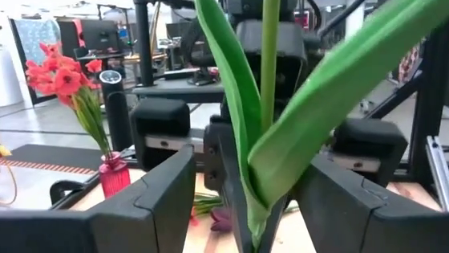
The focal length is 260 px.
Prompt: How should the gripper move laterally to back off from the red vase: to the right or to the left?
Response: Right.

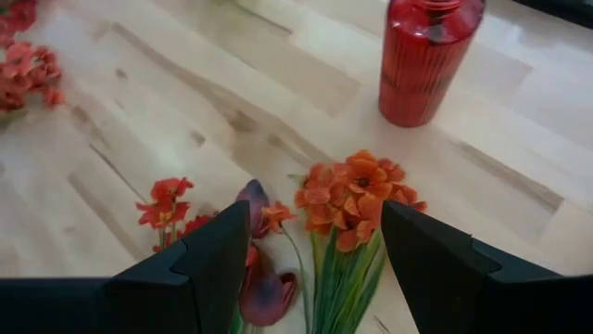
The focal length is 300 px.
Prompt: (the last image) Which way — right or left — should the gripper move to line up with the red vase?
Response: Right.

